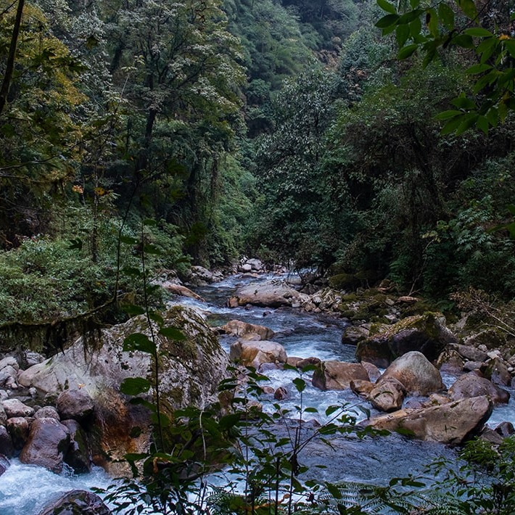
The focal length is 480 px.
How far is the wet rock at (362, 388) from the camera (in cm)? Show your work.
Edges: (349, 387), (374, 387)
Physical span ≈ 35.6 cm
Span in the image = 374 - 349 = 25 px
Distance = focal length × physical span / span in the image = 480 × 35.6 / 25 = 683.5 cm
